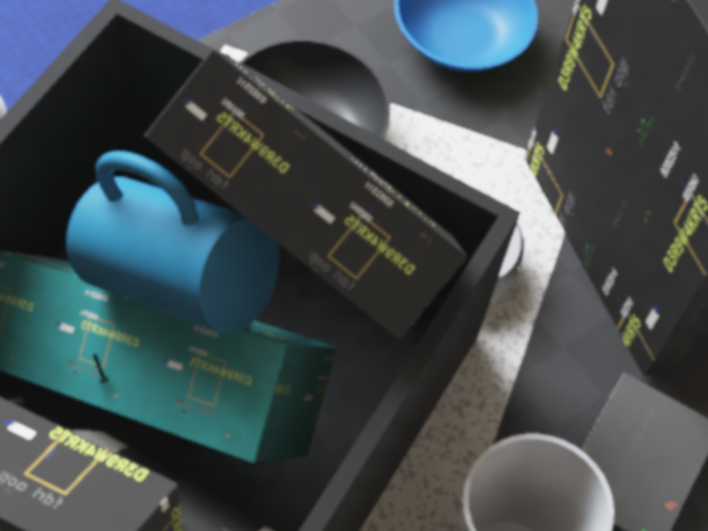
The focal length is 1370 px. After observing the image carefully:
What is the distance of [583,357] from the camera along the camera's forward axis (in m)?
0.986

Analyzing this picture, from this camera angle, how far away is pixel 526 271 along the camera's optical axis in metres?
1.018

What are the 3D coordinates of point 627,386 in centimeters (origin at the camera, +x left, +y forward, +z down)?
(-19.1, 94.4, 8.4)

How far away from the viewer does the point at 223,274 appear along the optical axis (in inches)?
30.35

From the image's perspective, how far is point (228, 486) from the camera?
0.913 m

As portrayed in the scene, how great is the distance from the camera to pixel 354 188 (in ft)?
2.458

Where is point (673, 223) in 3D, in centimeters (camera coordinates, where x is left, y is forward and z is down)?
(-20.5, 87.2, -2.7)

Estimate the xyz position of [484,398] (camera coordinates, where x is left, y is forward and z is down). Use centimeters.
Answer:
(-9.2, 96.3, 9.4)

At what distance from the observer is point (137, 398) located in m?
0.831

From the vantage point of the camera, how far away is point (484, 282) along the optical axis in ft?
2.777

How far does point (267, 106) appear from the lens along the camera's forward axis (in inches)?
29.25

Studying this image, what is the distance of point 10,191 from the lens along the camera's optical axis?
879 millimetres
